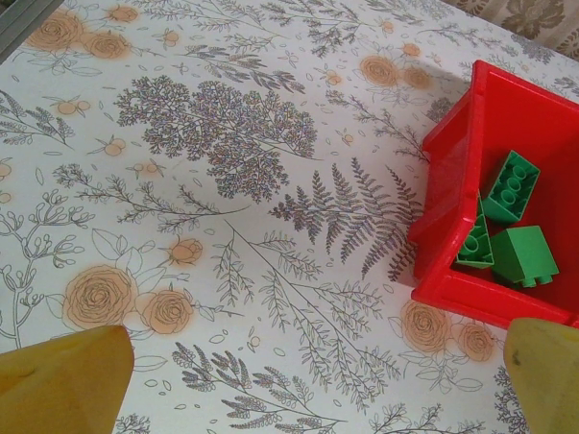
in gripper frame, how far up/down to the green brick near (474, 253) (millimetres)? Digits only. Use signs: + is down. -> 86
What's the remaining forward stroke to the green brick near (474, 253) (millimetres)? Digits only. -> 170
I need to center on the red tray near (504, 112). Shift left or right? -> right
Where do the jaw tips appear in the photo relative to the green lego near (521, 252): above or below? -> Below.
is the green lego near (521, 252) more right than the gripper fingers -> Yes.
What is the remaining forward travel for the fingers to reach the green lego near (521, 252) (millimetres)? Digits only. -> 162
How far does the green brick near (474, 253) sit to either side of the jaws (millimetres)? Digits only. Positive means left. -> -123
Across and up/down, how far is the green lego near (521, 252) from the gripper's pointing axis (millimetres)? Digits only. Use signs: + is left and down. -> (-153, 79)
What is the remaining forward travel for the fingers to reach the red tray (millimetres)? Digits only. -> 237
